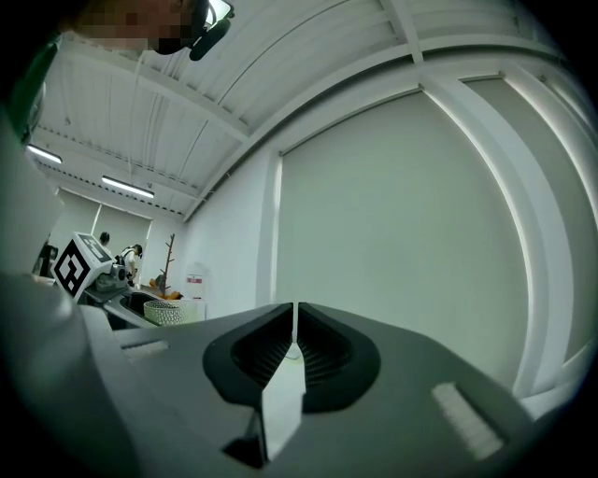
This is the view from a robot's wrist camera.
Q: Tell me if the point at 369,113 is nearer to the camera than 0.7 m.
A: no
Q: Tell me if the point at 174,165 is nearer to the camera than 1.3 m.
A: no
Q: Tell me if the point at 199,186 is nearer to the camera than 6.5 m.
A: yes
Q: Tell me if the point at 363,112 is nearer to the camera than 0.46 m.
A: no
